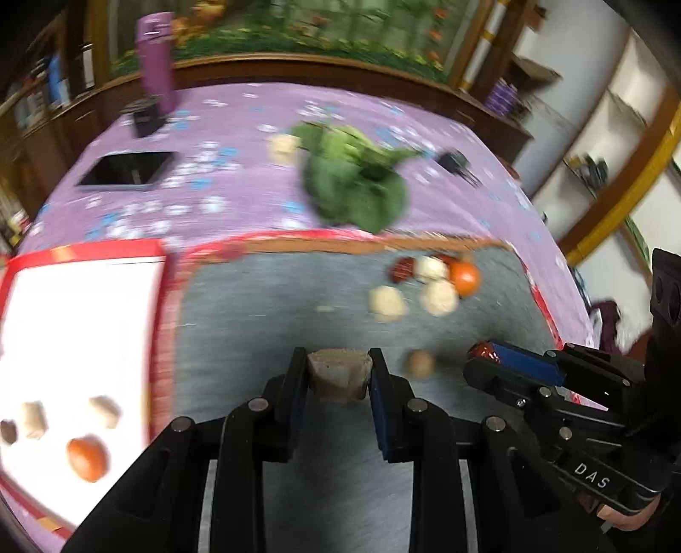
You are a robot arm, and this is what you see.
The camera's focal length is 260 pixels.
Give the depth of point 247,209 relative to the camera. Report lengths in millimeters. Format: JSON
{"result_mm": 243}
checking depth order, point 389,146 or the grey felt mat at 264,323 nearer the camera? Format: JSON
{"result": "grey felt mat at 264,323"}
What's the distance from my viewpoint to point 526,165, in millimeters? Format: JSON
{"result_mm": 1196}
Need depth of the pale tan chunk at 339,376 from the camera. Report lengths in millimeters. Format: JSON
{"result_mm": 104}
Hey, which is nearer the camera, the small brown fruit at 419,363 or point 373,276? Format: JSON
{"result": "small brown fruit at 419,363"}
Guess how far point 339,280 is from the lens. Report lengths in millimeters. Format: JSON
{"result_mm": 213}
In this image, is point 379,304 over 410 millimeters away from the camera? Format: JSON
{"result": false}
